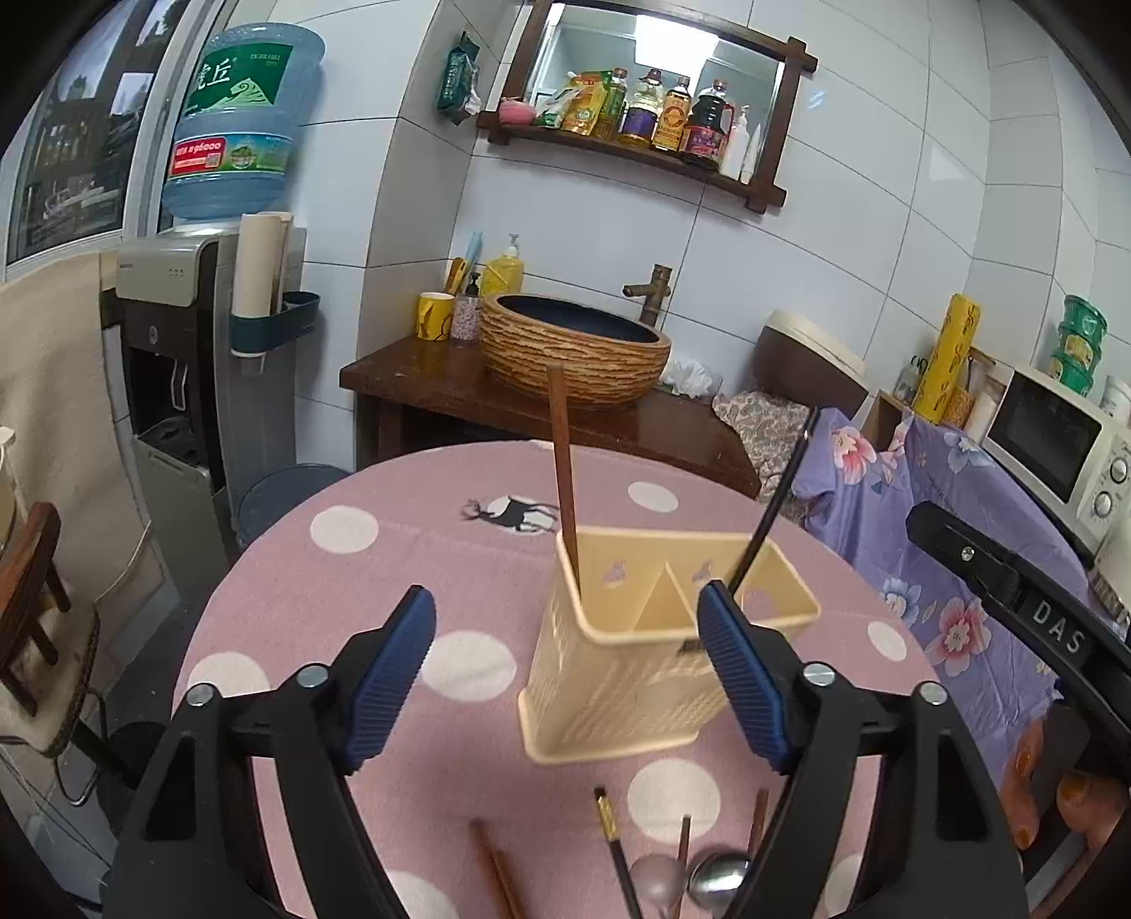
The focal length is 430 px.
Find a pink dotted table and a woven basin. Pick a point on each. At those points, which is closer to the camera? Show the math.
Pink dotted table: at (466, 665), depth: about 29.6 cm
Woven basin: at (572, 354), depth: about 68.2 cm
Depths: 29.6 < 68.2
Closer to the camera: pink dotted table
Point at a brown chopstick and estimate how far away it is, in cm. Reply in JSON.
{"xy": [561, 467], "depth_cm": 19.7}
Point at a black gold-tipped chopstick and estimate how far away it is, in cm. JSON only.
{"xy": [615, 842], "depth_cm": 19.5}
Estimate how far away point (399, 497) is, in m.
0.445
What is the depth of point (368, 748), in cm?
6.5
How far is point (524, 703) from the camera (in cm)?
27.5
